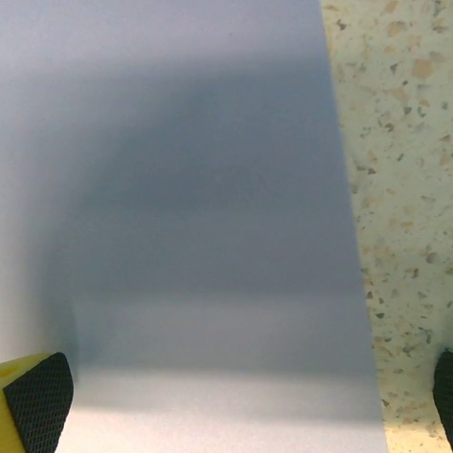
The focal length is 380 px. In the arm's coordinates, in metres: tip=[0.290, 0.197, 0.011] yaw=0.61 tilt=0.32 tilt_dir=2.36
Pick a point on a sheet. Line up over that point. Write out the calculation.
Sheet: at (148, 191)
Spot straight below the gripper: (251, 366)
Error right in the picture ≈ -0.024 m
Error up in the picture ≈ 0.045 m
Picture right, in the arm's axes = (cos(yaw), sin(yaw)) = (cos(0.61), sin(0.61)) = (0.820, 0.573)
Picture up, in the arm's axes = (-sin(yaw), cos(yaw)) = (-0.573, 0.820)
Move = error right × picture right + error up × picture up = -0.024 × (0.820, 0.573) + 0.045 × (-0.573, 0.820) = (-0.045, 0.023) m
Goal = tip + move = (0.290, 0.197) + (-0.045, 0.023) = (0.245, 0.220) m
Distance to move = √((-0.045)² + 0.023²) = 0.051 m
Lined up before moving (within 0.02 m)? 0.051 ≥ 0.02, so no
